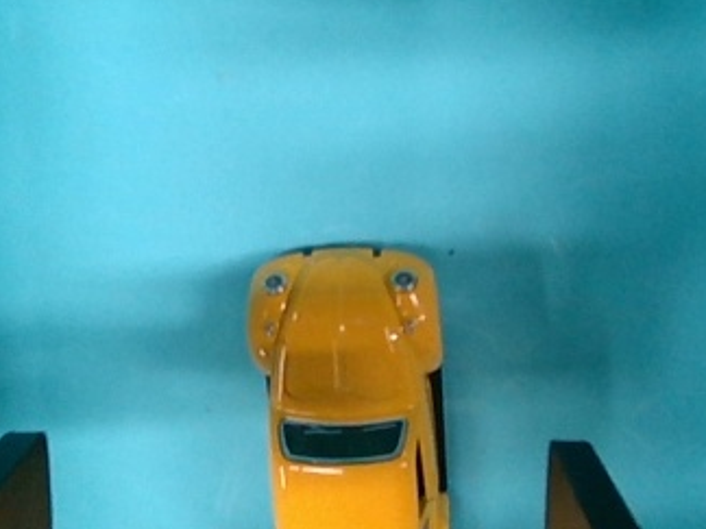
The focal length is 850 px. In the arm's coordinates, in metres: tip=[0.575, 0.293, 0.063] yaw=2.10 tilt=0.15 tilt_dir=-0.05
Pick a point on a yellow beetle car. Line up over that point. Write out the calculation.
Yellow beetle car: at (351, 434)
Where the gripper would land: (322, 401)
Offset right in the image ≈ 0.007 m
Offset up in the image ≈ -0.008 m
Image right, in the arm's axes = (cos(yaw), sin(yaw)) = (cos(2.10), sin(2.10)) = (-0.505, 0.863)
Image up, in the arm's axes = (-sin(yaw), cos(yaw)) = (-0.863, -0.505)
Move = offset right · image right + offset up · image up = 0.007 · (-0.505, 0.863) + (-0.008) · (-0.863, -0.505) = (0.003, 0.010) m
Target = tip + move = (0.575, 0.293) + (0.003, 0.010) = (0.578, 0.303) m
Length of the move = √(0.003² + 0.010²) = 0.010 m
Lined up before the move (within 0.02 m)? 0.010 < 0.02, so yes
